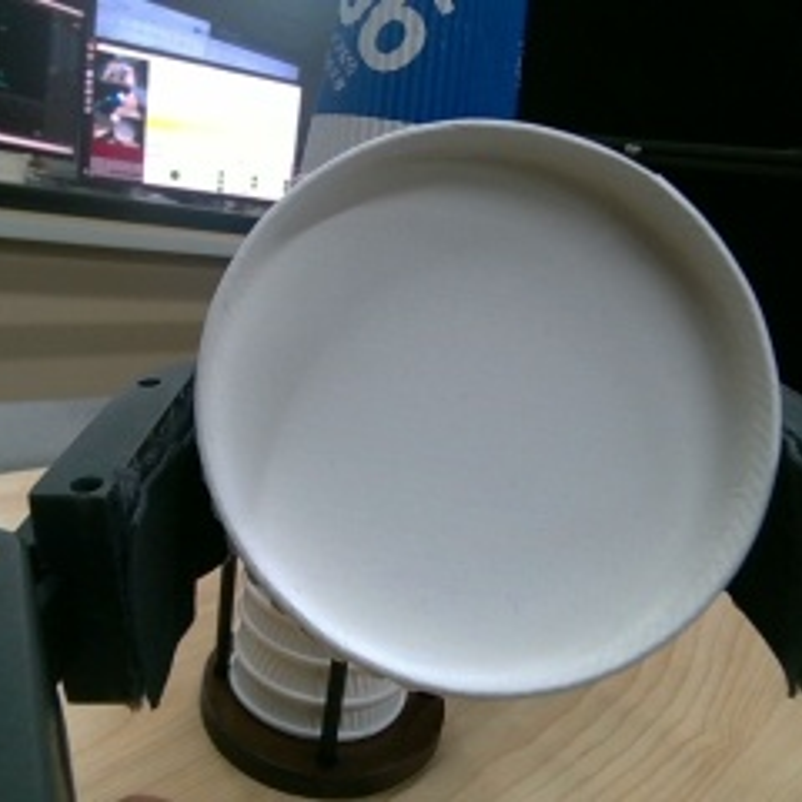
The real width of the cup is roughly 2.5 inches.
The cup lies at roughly 3.3 inches from the camera.
